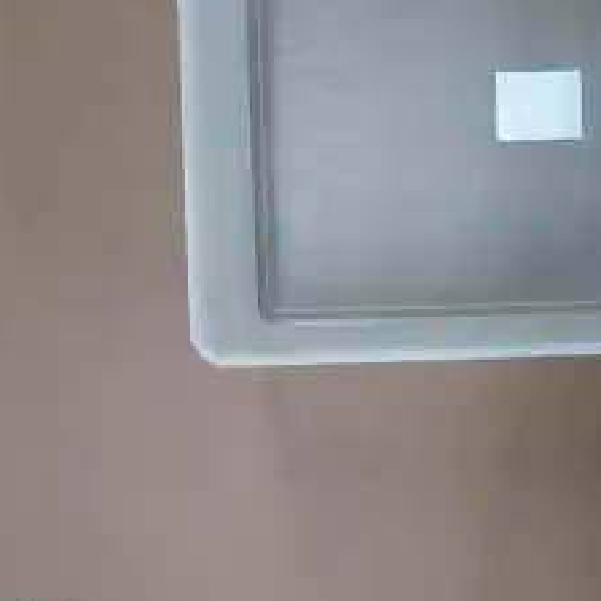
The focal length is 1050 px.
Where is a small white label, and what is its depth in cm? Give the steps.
Location: (537, 108)
Edges: (495, 105), (580, 105)
Span in the image = 580 - 495 = 85 px
Actual span ≈ 4.6 cm
Distance = focal length × actual span / span in the image = 1050 × 4.6 / 85 = 56.8 cm
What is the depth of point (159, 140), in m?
0.558
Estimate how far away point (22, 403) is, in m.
0.565
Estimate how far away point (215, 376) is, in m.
0.564
